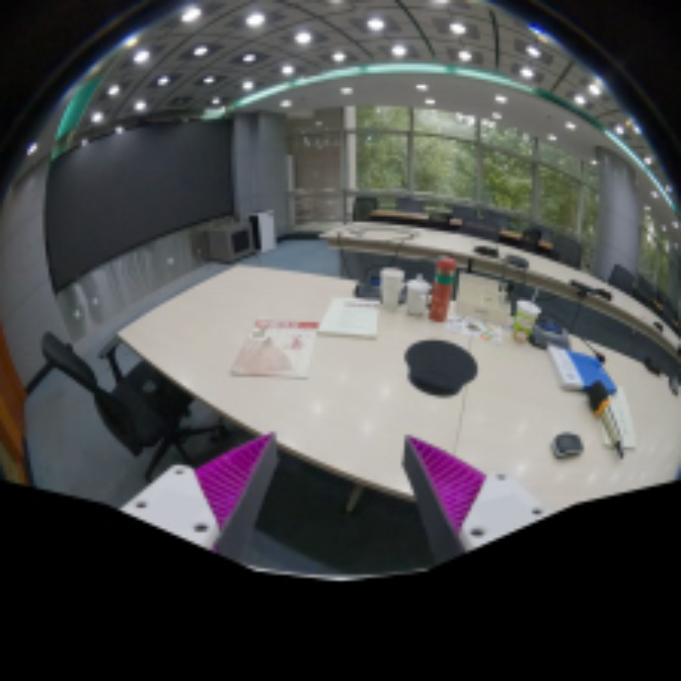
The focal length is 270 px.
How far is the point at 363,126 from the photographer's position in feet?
13.603

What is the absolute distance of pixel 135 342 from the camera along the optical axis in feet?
2.651

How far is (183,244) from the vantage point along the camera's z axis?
3.646 meters

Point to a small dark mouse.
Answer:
[566,445]

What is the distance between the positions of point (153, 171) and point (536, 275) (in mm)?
4869

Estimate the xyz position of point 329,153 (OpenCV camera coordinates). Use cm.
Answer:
(-23.1, -388.5, 455.6)

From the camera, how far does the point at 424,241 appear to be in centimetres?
203.2

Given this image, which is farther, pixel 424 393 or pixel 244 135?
pixel 244 135

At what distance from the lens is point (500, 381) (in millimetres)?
626

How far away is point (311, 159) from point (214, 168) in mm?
2197

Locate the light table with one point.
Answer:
(335,390)

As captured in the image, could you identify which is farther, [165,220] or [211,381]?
[165,220]

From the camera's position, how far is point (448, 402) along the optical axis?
1.887 feet

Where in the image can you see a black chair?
(129, 414)

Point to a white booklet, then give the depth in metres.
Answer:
(354, 317), 0.898 metres

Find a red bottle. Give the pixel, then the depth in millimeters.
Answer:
(445,293), 836 millimeters

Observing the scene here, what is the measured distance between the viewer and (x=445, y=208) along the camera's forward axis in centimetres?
449.5

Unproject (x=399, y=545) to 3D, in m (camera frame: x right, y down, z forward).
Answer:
(0.242, 0.848, 0.824)

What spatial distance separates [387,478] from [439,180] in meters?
5.411

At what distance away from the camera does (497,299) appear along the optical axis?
89.3 centimetres

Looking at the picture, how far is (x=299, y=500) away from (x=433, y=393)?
834 millimetres
